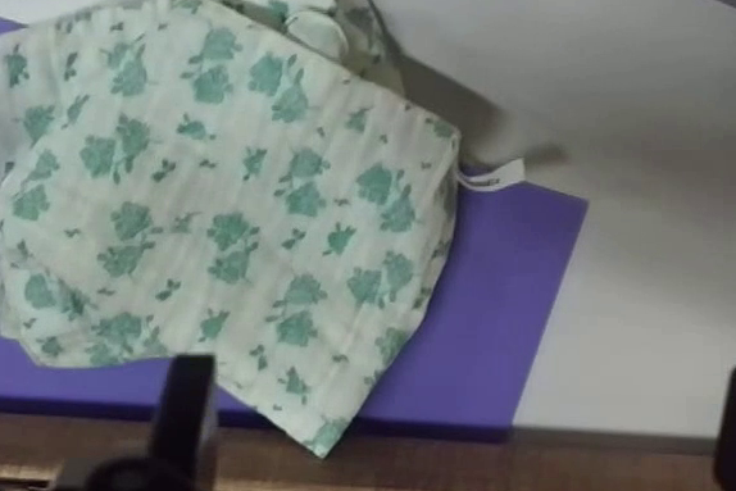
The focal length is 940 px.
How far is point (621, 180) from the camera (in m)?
0.366
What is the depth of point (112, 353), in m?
0.371
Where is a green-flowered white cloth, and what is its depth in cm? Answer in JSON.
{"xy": [209, 163], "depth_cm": 34.2}
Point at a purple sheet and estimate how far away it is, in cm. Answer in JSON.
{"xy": [454, 381], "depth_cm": 38.2}
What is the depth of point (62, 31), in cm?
35.1
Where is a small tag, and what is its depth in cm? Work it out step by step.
Pixel: (505, 176)
Endpoints: (460, 183), (524, 171)
Span in the image = √((524 − 460)² + (183 − 171)²) = 65 px
Actual span ≈ 2.4 cm
Distance from the camera = focal length × actual span ÷ span in the image = 940 × 2.4 ÷ 65 = 34.7 cm
